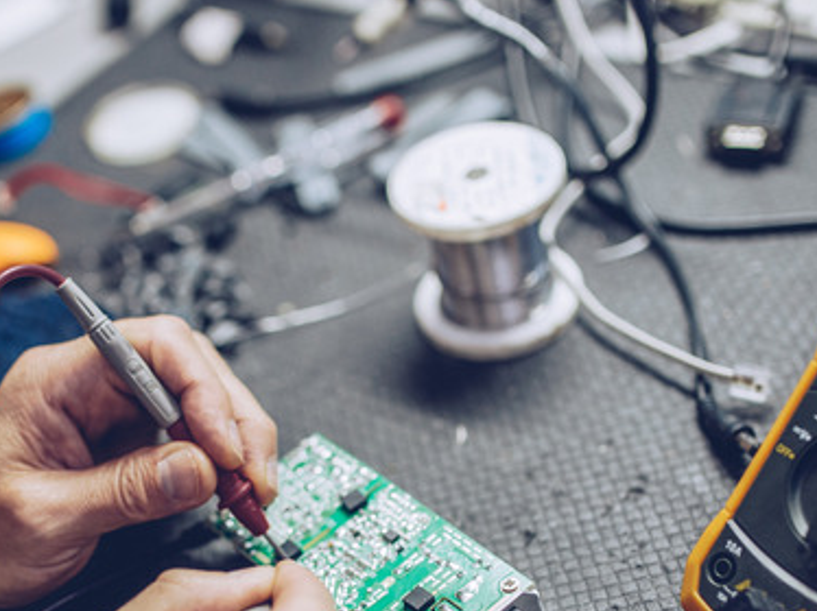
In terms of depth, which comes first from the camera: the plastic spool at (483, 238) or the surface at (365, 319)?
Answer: The plastic spool at (483, 238) is in front.
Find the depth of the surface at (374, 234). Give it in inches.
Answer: Approximately 21.4 in.
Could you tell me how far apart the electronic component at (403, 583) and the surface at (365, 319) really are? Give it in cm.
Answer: Just about 15.6 cm.
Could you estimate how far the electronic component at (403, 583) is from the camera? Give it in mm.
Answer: Somewhere near 375 mm.
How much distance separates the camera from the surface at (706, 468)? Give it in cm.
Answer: I'd estimate 41.8 cm.
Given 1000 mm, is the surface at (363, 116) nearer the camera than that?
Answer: yes
